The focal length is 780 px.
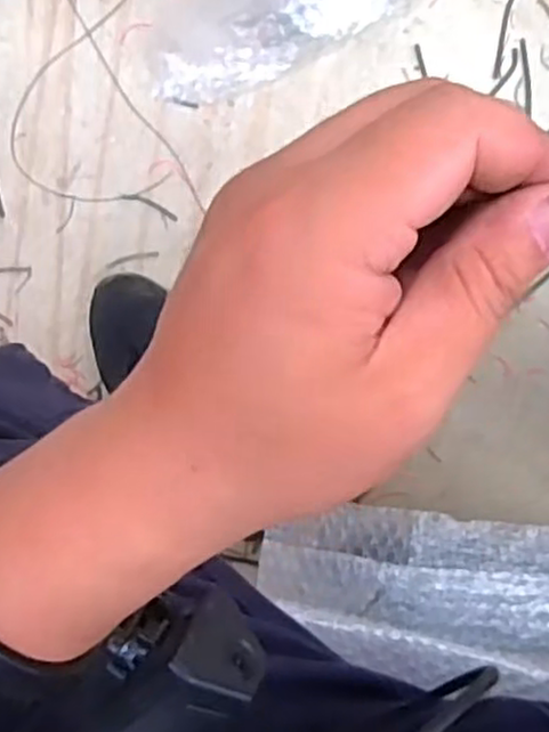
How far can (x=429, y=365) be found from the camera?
0.548 ft

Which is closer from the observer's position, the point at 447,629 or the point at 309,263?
the point at 309,263

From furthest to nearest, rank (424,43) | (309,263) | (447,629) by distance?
(424,43) → (447,629) → (309,263)

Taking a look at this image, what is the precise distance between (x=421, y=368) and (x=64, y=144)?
0.686m

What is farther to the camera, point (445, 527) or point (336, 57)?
point (336, 57)

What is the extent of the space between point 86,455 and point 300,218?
0.083 meters

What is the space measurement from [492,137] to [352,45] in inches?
24.02

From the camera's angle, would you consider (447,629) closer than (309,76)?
Yes

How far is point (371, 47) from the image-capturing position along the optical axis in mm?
715

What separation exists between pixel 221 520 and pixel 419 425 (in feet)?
0.167

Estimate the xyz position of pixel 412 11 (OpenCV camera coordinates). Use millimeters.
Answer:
(129, -328, 708)

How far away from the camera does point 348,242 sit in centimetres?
15.2

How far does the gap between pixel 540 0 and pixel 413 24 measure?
117 mm

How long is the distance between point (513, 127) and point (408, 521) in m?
0.398

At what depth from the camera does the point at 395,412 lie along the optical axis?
0.546ft

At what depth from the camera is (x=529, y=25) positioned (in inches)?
27.53

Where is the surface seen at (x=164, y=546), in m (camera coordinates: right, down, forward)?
(-0.025, 0.042, 0.185)

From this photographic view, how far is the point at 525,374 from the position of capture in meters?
0.725

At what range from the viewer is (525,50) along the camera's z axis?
70.3cm

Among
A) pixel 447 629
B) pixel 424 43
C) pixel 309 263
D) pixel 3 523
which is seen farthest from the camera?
pixel 424 43

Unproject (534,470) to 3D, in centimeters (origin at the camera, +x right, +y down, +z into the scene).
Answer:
(24.7, 9.9, 73.4)

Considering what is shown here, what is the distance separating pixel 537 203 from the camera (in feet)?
0.546

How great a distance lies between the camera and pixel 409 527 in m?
0.524
